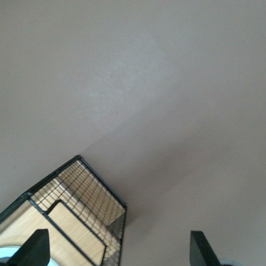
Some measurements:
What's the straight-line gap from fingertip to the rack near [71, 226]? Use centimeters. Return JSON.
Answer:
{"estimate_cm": 23.7}
